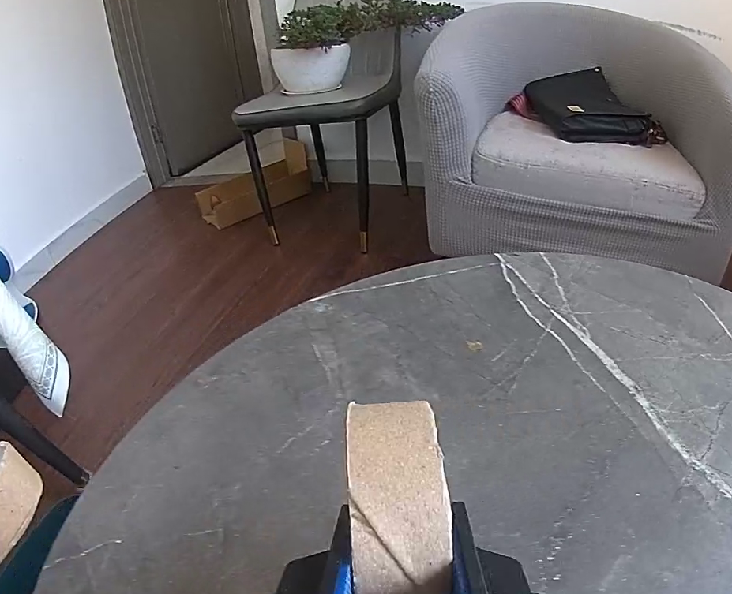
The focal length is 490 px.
The camera sees point (498,456) at a depth of 18.2 cm.
The z-distance from the camera to point (396,6) is 117.5 cm.
The distance from point (688,592) to point (212,404) is 22.4 cm.
The direct distance between point (396,6) and point (498,456) works out to 132.8 cm.
Point (391,240) lies at a distance from point (501,3) of about 77.4 cm.
